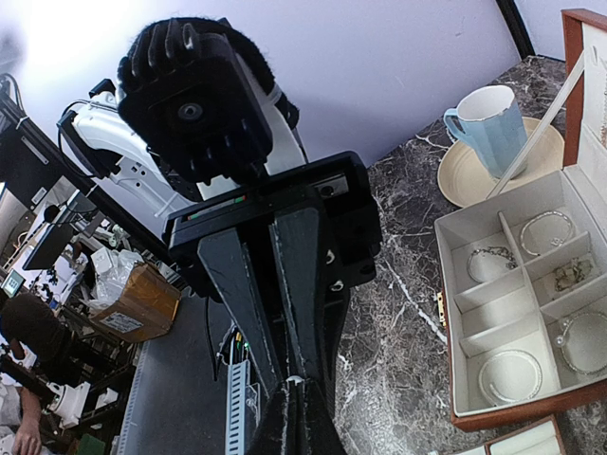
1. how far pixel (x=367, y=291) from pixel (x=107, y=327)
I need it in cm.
70.1 centimeters
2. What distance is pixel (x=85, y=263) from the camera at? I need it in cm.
303.4 centimeters
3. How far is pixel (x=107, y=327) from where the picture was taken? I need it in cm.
74.7 centimeters
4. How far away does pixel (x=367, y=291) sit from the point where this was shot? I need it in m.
0.436 meters
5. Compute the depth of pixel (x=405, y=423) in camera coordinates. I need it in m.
0.276 meters
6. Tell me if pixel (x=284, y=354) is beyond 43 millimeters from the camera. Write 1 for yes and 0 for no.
1
